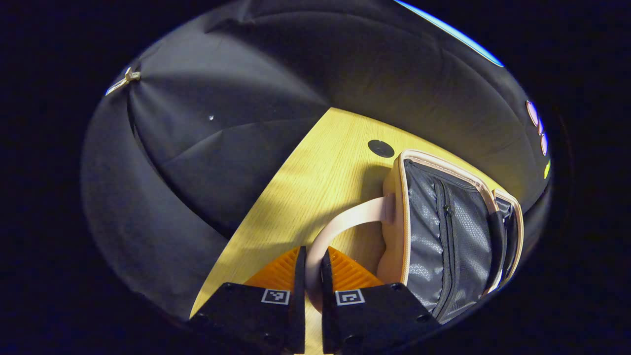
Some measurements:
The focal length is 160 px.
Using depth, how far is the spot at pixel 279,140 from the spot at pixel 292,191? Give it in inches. Approximately 8.3 inches.
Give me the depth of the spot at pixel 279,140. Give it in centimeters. Its depth is about 36.4 centimeters.
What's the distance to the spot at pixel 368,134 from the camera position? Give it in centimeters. It's 31.8 centimeters away.
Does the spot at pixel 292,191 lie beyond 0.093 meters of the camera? yes
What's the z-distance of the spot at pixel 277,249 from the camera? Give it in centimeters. I'd estimate 15.3 centimeters.
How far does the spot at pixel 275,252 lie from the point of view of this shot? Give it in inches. Its depth is about 5.9 inches.
